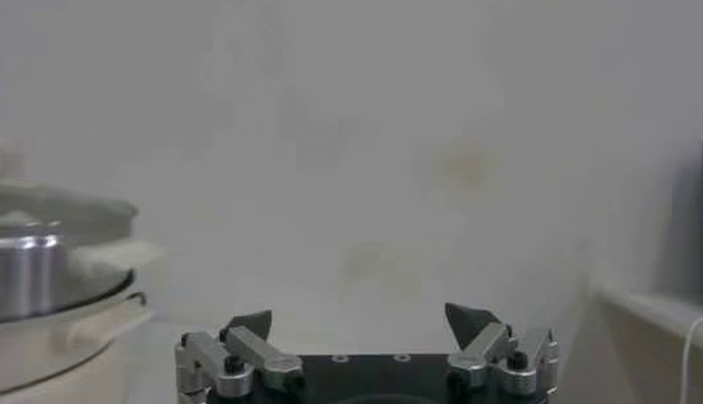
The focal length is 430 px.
Of the spot at pixel 33,149 and the steamer at 12,274, the lower depth value goes to the steamer at 12,274.
In camera coordinates, the spot at pixel 257,64 has a depth of 719 millimetres.
The spot at pixel 54,59 lies at a distance from the steamer at 12,274 of about 561 millimetres.
The spot at pixel 330,227 is at a depth of 726 millimetres.
